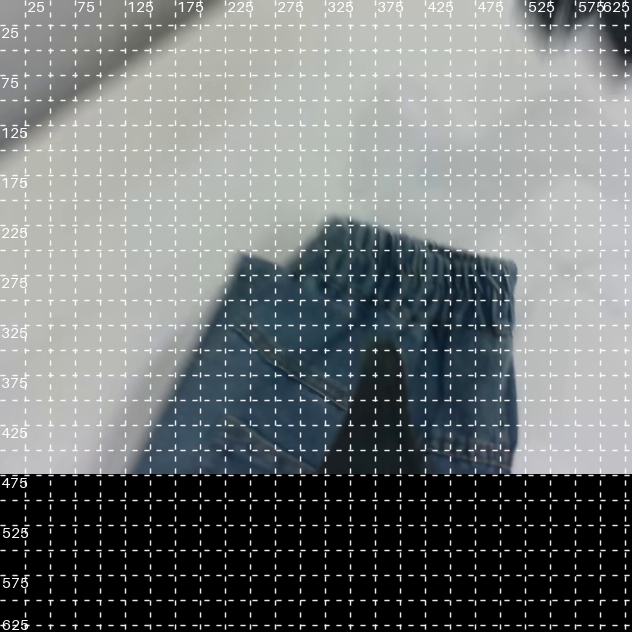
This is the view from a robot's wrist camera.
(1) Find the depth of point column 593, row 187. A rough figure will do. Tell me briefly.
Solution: 18 inches from the camera.
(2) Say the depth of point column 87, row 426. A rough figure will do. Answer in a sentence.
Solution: It's 13 inches away.
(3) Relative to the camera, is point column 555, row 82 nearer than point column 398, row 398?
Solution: nope
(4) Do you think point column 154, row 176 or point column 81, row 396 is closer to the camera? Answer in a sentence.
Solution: Point column 81, row 396 is in front.
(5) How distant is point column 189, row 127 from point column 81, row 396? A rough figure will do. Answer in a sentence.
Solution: The distance is about 8 inches.
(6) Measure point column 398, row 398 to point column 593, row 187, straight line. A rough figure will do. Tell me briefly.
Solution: About 16 inches apart.
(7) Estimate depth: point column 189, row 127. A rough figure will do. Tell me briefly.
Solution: About 17 inches from the camera.
